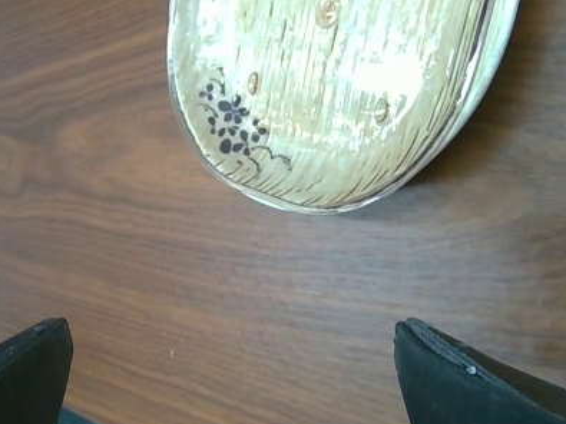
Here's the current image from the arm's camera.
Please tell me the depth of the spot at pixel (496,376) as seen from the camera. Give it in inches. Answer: Depth: 4.0 inches.
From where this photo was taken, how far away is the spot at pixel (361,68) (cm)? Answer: About 21.3 centimeters from the camera.
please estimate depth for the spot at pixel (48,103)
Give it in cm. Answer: I'd say 36.2 centimeters.
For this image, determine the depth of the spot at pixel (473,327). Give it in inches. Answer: Somewhere near 8.2 inches.
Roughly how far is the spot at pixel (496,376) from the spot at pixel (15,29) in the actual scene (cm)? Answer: It comes to 38.6 centimeters.
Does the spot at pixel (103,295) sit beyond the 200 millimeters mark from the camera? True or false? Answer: true
